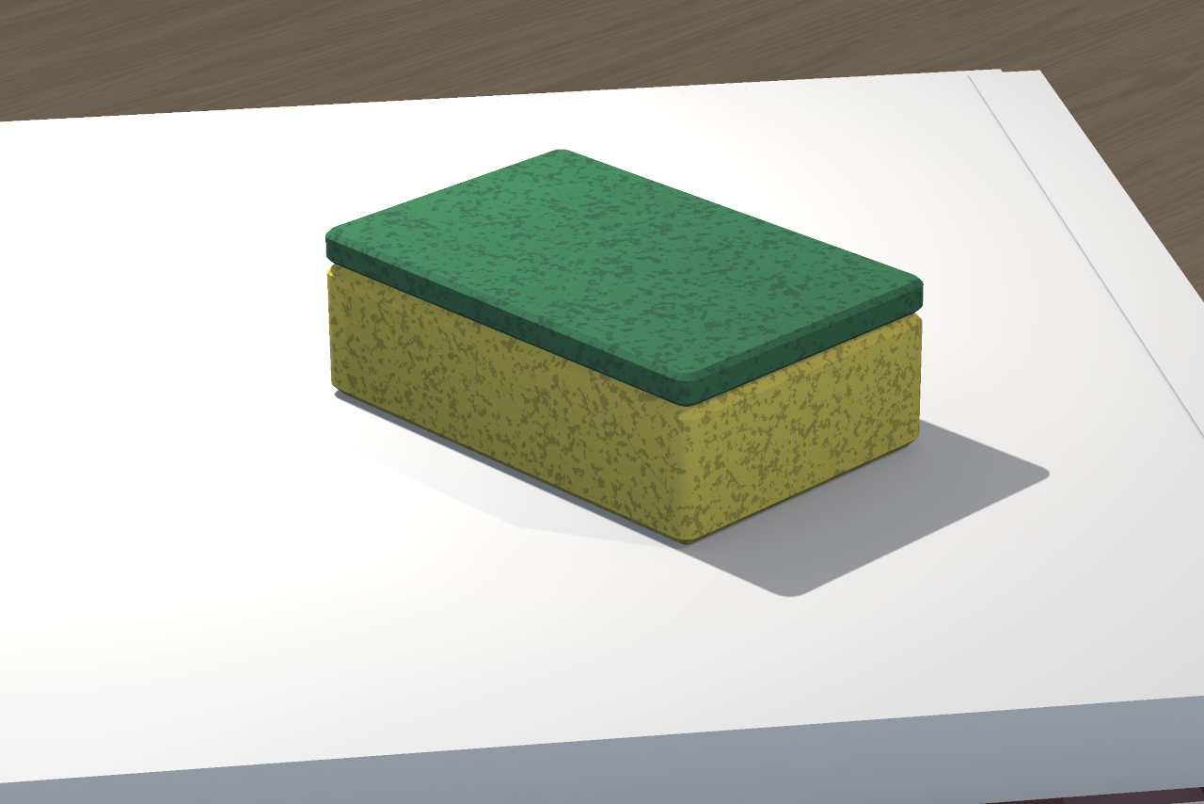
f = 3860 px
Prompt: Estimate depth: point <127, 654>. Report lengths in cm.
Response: The depth is 60.9 cm.

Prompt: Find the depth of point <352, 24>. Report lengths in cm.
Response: I'd estimate 222.4 cm.

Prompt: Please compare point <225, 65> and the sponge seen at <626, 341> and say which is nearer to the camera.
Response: The sponge seen at <626, 341> is closest.

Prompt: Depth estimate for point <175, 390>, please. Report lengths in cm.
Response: Around 70.1 cm.

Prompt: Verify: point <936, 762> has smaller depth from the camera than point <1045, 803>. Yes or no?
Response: yes

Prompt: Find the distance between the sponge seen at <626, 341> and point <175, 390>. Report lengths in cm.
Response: approx 10.2 cm

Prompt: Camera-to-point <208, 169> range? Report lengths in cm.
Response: It's roughly 80.2 cm from the lens.

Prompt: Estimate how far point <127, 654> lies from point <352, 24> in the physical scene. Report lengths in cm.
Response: ~163.8 cm

